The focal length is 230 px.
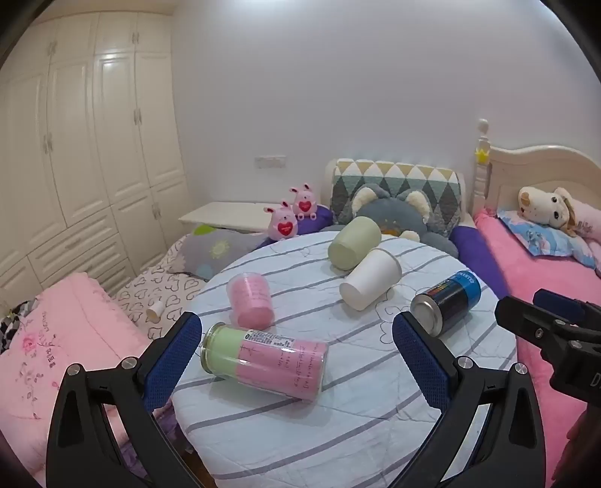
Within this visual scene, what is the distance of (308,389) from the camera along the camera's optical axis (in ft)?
0.631

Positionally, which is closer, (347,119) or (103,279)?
(347,119)

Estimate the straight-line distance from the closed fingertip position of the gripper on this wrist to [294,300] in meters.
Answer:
0.248

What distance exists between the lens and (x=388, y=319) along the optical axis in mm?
311

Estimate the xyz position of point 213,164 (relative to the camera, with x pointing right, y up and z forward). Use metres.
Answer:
(-0.662, 0.663, 1.697)

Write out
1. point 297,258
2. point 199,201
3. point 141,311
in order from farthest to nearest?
point 199,201
point 141,311
point 297,258

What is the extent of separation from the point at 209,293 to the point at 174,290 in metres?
0.867

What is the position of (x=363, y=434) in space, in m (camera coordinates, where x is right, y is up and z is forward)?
(0.068, -0.189, 0.169)

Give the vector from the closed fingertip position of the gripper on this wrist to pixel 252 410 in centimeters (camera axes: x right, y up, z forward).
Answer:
(-4.8, -14.5, 7.5)

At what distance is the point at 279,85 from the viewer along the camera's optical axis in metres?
1.178

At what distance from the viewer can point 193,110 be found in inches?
60.25

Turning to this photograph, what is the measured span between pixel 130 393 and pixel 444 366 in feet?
0.348

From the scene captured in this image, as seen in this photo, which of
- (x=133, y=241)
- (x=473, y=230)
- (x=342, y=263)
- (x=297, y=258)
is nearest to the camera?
(x=342, y=263)

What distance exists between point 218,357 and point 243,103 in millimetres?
1593

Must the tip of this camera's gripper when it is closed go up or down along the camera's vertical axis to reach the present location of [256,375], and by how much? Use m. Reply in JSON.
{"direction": "down", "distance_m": 0.096}

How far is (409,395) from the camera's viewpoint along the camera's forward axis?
0.199 meters

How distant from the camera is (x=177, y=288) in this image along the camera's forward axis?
1118mm

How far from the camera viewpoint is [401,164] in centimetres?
105.8

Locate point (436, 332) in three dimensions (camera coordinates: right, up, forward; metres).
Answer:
(0.184, -0.112, 0.247)

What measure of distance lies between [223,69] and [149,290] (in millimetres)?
1570

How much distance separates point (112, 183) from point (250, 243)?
1229 millimetres

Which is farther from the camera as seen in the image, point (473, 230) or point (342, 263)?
point (473, 230)

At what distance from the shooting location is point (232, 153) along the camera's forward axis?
1.572 meters

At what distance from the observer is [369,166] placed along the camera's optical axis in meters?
1.104

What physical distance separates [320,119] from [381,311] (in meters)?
1.204

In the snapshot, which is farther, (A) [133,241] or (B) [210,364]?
(A) [133,241]

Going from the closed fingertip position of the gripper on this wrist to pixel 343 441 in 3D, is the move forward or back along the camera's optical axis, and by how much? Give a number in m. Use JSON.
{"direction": "forward", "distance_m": 0.035}
